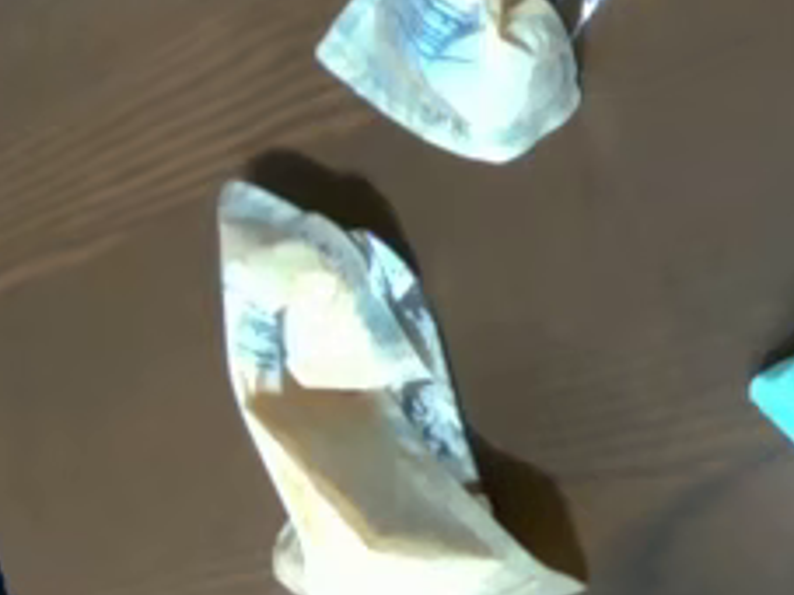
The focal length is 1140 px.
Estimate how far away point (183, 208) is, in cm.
54.9
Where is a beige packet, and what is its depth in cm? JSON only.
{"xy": [400, 558], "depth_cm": 42.5}
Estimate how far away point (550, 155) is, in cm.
46.3
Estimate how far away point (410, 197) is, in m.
0.49
